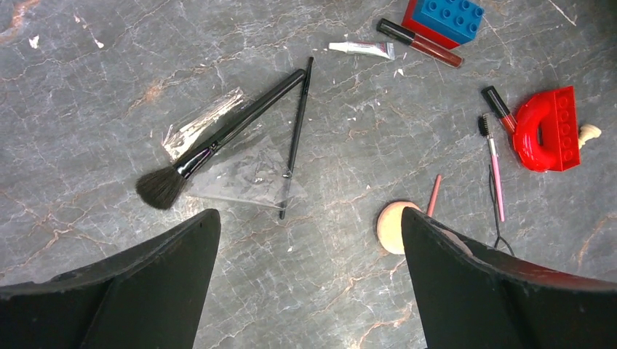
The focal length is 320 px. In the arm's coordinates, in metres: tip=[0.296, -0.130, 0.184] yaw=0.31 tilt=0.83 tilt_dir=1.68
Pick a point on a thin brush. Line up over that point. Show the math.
Thin brush: at (482, 123)
Going straight down, the gripper lands at: (275, 182)
Offset right in the image ≈ 0.240 m
Offset up in the image ≈ 0.062 m
Image right, in the arm's axes = (cos(yaw), sin(yaw)) = (cos(0.31), sin(0.31)) = (0.952, 0.305)
Image up, in the arm's axes = (-sin(yaw), cos(yaw)) = (-0.305, 0.952)
Move = offset right × image right + offset up × image up = 0.240 × (0.952, 0.305) + 0.062 × (-0.305, 0.952) = (0.210, 0.132) m
Goal = tip + move = (0.296, -0.130) + (0.210, 0.132) = (0.506, 0.002) m
Distance to move = √(0.210² + 0.132²) = 0.248 m
Lined up before moving (within 0.02 m)? 0.248 ≥ 0.02, so no
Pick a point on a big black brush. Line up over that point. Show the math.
Big black brush: at (159, 185)
Going straight down, the gripper lands at: (275, 182)
Offset right in the image ≈ -0.103 m
Offset up in the image ≈ 0.002 m
Image right, in the arm's axes = (cos(yaw), sin(yaw)) = (cos(0.31), sin(0.31)) = (0.952, 0.305)
Image up, in the arm's axes = (-sin(yaw), cos(yaw)) = (-0.305, 0.952)
Move = offset right × image right + offset up × image up = -0.103 × (0.952, 0.305) + 0.002 × (-0.305, 0.952) = (-0.099, -0.030) m
Goal = tip + move = (0.296, -0.130) + (-0.099, -0.030) = (0.197, -0.160) m
Distance to move = √((-0.099)² + (-0.030)²) = 0.103 m
Lined up before moving (within 0.02 m)? 0.103 ≥ 0.02, so no
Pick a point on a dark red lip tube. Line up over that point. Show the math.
Dark red lip tube: at (401, 34)
Going straight down, the gripper lands at: (275, 182)
Offset right in the image ≈ 0.129 m
Offset up in the image ≈ 0.149 m
Image right, in the arm's axes = (cos(yaw), sin(yaw)) = (cos(0.31), sin(0.31)) = (0.952, 0.305)
Image up, in the arm's axes = (-sin(yaw), cos(yaw)) = (-0.305, 0.952)
Move = offset right × image right + offset up × image up = 0.129 × (0.952, 0.305) + 0.149 × (-0.305, 0.952) = (0.077, 0.181) m
Goal = tip + move = (0.296, -0.130) + (0.077, 0.181) = (0.373, 0.051) m
Distance to move = √(0.077² + 0.181²) = 0.197 m
Lined up before moving (within 0.02 m)? 0.197 ≥ 0.02, so no
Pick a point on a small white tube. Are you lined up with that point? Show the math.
Small white tube: at (373, 49)
Going straight down, the gripper lands at: (275, 182)
Offset right in the image ≈ 0.100 m
Offset up in the image ≈ 0.133 m
Image right, in the arm's axes = (cos(yaw), sin(yaw)) = (cos(0.31), sin(0.31)) = (0.952, 0.305)
Image up, in the arm's axes = (-sin(yaw), cos(yaw)) = (-0.305, 0.952)
Move = offset right × image right + offset up × image up = 0.100 × (0.952, 0.305) + 0.133 × (-0.305, 0.952) = (0.055, 0.157) m
Goal = tip + move = (0.296, -0.130) + (0.055, 0.157) = (0.351, 0.027) m
Distance to move = √(0.055² + 0.157²) = 0.166 m
Lined up (within 0.02 m)? 0.166 ≥ 0.02, so no
